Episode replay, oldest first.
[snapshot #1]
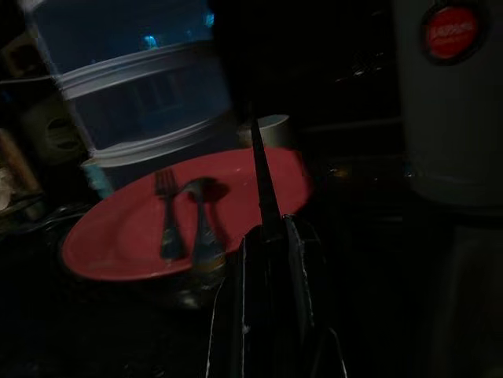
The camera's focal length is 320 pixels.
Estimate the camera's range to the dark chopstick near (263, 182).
13.9 cm.
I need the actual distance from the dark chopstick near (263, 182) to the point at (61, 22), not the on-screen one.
43.2 cm.
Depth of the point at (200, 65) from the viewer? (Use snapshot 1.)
45.4 cm.
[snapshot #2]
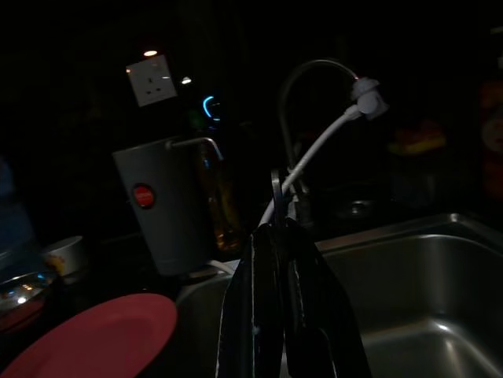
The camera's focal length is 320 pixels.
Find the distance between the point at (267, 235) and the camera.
8.9 cm.
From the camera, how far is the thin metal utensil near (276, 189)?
11.2 cm.
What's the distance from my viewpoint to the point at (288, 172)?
60.4 cm.
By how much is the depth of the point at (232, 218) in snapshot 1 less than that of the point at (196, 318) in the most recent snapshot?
27.7 cm.
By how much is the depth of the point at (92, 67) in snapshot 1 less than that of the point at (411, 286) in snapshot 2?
12.9 cm.
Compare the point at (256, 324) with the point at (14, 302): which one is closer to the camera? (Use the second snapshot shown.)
The point at (256, 324).
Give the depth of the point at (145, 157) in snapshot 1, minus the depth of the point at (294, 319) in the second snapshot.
37.2 cm.
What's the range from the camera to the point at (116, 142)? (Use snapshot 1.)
47.5 cm.
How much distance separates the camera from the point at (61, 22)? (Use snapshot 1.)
41.9 cm.
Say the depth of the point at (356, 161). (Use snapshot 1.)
49.8 cm.
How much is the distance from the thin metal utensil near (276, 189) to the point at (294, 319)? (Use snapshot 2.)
5.2 cm.
